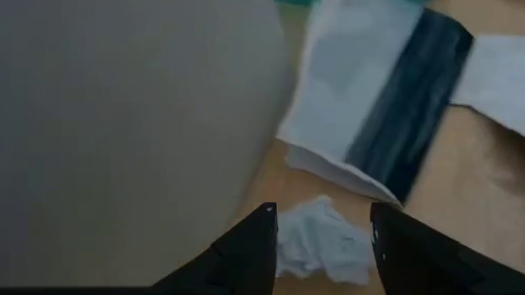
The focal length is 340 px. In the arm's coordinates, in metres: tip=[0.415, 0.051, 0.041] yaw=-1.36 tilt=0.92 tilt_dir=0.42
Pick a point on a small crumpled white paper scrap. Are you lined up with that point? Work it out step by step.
Small crumpled white paper scrap: at (321, 250)
Going straight down, the gripper lands at: (335, 233)
Offset right in the image: about -0.005 m
Offset up in the image: about -0.005 m
Image right, in the arm's axes = (cos(yaw), sin(yaw)) = (cos(-1.36), sin(-1.36)) = (0.209, -0.978)
Image up, in the arm's axes = (-sin(yaw), cos(yaw)) = (0.978, 0.209)
Move = offset right * image right + offset up * image up = -0.005 * (0.209, -0.978) + (-0.005) * (0.978, 0.209) = (-0.006, 0.004) m
Goal = tip + move = (0.415, 0.051) + (-0.006, 0.004) = (0.409, 0.055) m
Distance to move = sqrt((-0.006)^2 + 0.004^2) = 0.007 m
Lined up (within 0.02 m)? 0.007 < 0.02, so yes
